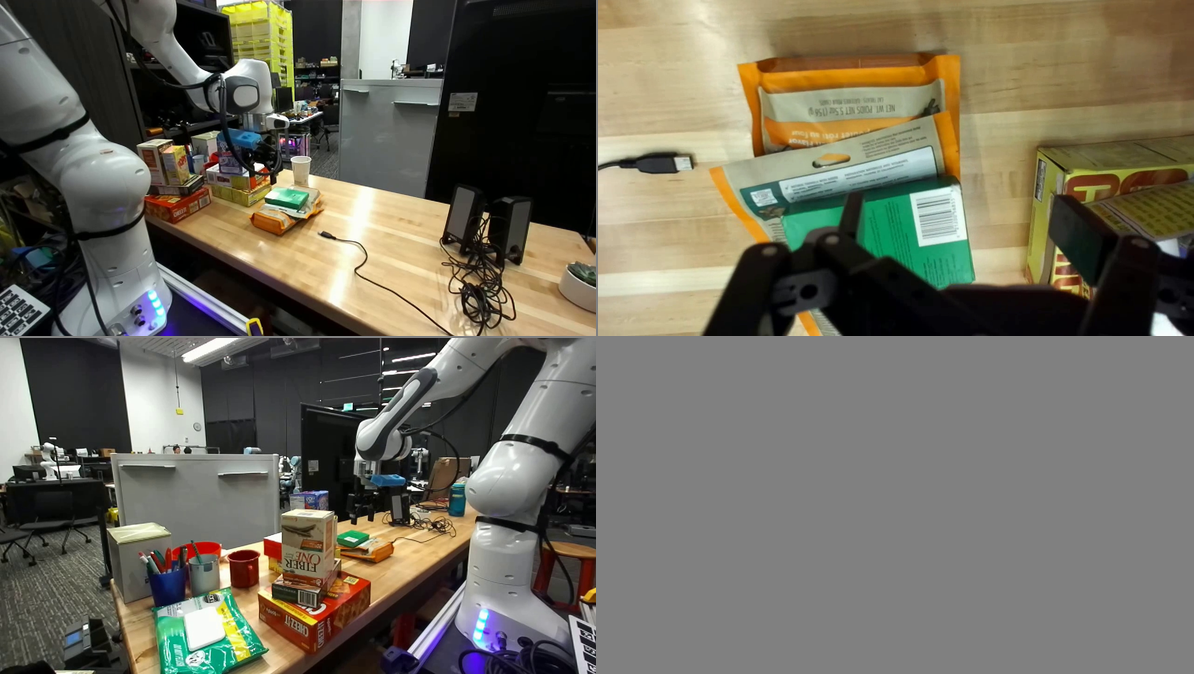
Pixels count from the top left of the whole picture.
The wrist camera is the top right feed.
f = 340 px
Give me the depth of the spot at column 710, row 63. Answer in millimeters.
259 millimeters
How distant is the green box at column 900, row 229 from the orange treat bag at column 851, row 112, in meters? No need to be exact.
0.09 meters
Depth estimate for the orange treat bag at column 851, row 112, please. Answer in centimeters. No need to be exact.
23 centimeters
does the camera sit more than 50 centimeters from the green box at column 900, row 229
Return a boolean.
false
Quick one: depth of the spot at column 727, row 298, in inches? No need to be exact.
3 inches
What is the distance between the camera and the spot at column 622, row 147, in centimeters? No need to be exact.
28 centimeters
